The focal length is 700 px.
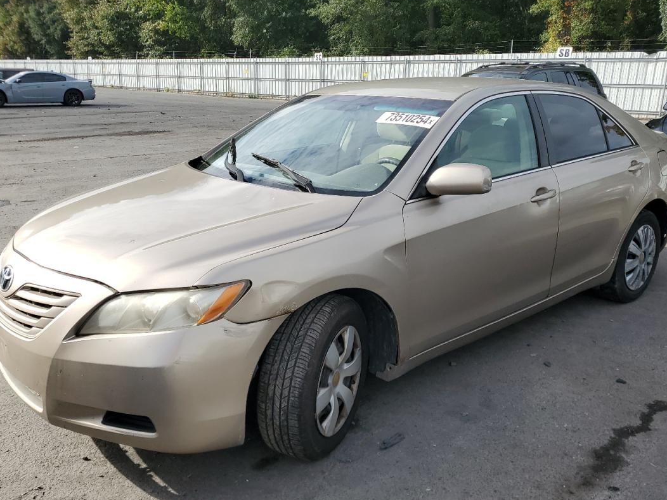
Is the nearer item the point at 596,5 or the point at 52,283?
the point at 52,283

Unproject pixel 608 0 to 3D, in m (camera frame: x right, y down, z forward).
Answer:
(14.54, -13.18, 37.45)

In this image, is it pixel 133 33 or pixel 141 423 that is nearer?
pixel 141 423

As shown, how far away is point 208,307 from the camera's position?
2.72m

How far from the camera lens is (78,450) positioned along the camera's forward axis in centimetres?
327

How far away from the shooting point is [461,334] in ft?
12.7

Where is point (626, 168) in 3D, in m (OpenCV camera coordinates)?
(2.05, -0.57, 4.94)

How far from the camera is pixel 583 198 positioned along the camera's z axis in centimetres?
451

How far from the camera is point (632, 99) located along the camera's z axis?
24.1 metres

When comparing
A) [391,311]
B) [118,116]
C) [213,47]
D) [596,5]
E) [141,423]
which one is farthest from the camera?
[213,47]

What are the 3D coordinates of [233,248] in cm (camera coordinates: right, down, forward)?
(-42, -1, 291)

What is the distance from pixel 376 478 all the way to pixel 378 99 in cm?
221

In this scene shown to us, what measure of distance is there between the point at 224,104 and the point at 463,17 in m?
20.6

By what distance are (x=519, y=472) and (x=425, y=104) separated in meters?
2.03

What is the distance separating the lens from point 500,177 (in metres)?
4.01

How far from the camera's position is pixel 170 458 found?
326 cm

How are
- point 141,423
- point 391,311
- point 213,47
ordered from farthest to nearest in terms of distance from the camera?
point 213,47
point 391,311
point 141,423

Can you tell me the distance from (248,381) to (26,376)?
0.93 metres

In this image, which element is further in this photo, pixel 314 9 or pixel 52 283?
pixel 314 9

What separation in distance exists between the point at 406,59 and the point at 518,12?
19411mm

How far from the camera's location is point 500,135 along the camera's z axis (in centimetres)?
414

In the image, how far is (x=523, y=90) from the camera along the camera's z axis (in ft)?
14.4

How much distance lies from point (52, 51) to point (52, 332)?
81.3 metres
